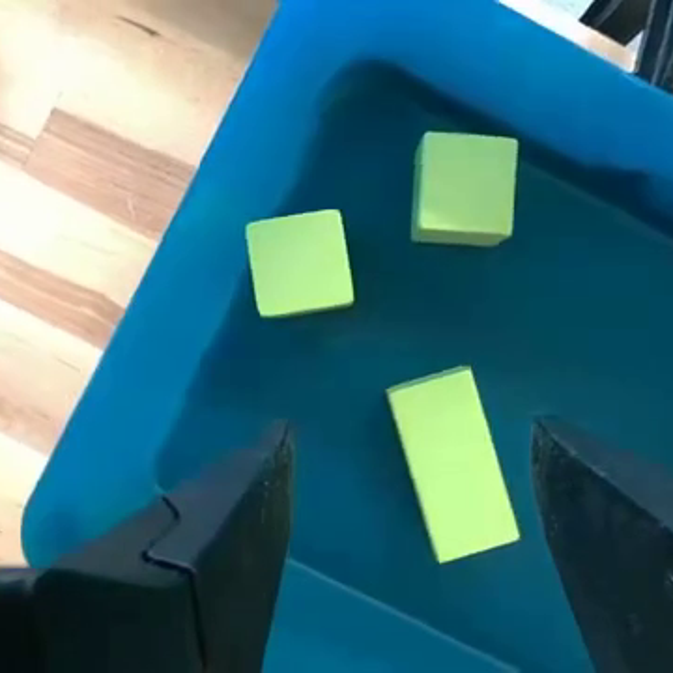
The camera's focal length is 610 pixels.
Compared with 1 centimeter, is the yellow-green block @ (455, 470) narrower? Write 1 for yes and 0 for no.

0

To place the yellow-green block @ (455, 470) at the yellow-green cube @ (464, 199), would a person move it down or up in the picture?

up

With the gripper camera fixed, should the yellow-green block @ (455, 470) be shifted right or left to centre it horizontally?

left

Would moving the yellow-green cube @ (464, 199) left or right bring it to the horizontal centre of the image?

left

